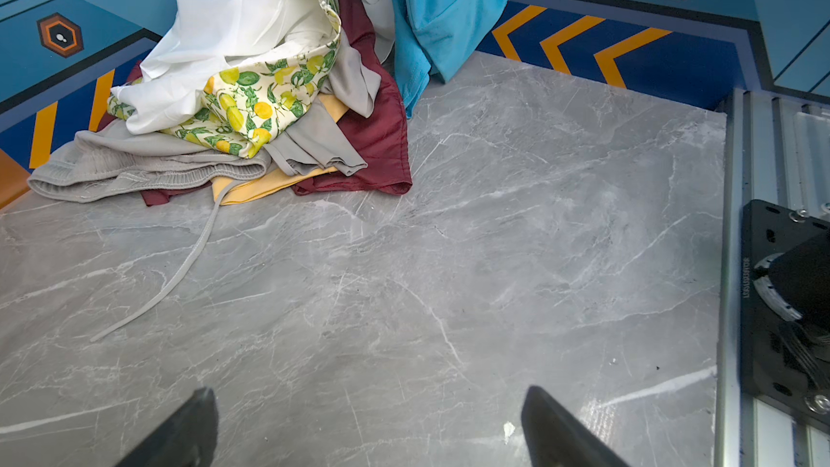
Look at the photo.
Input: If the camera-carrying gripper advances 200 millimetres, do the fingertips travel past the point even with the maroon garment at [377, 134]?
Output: No
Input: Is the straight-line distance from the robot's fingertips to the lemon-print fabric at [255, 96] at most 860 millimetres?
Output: Yes
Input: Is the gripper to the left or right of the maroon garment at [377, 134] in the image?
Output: left
